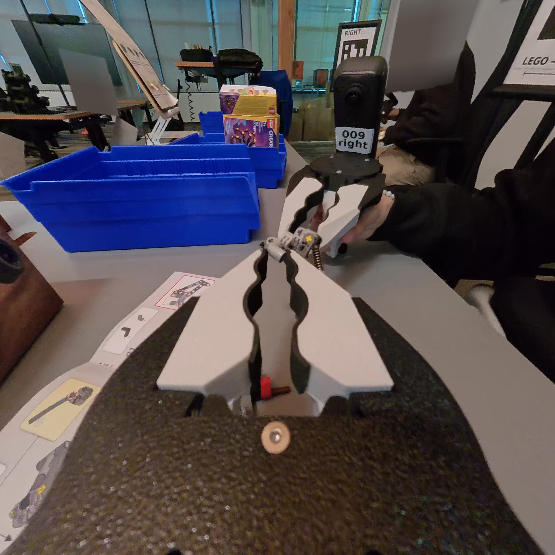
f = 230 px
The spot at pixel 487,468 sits 4.9 centimetres from the camera.
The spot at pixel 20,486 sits 13.2 centimetres from the camera.
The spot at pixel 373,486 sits 4.3 centimetres from the camera.
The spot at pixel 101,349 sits 21.0 centimetres from the camera.
